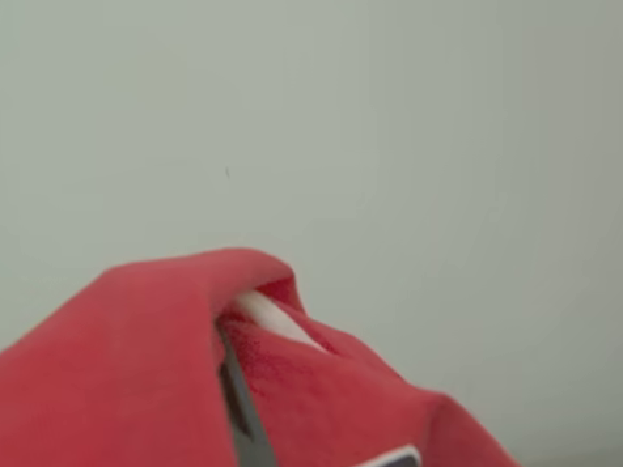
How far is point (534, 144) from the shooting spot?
58.4 centimetres

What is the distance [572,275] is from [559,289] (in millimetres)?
16

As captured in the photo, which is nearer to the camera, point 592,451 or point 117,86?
point 117,86

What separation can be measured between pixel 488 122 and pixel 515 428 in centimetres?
28.1

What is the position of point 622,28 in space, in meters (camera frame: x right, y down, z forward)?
(0.240, -0.161, 0.574)

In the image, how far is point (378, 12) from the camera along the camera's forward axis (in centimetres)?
55.3

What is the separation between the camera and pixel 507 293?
0.60 metres

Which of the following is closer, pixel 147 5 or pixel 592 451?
pixel 147 5

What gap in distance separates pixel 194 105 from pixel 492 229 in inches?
11.00

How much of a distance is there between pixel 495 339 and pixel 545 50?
0.25m

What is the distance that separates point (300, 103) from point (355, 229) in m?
0.12

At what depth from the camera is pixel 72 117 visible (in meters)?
0.53

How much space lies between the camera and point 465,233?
591 mm

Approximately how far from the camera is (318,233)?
0.57m

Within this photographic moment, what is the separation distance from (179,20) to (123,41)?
0.165 ft

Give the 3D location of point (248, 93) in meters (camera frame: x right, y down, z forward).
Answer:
(-0.058, -0.118, 0.551)

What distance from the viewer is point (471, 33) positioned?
56.4 centimetres

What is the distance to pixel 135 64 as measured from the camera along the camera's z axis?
0.54 m

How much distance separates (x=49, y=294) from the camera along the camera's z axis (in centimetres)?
55.0

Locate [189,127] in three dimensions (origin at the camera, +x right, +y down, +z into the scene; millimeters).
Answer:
(-108, -91, 549)
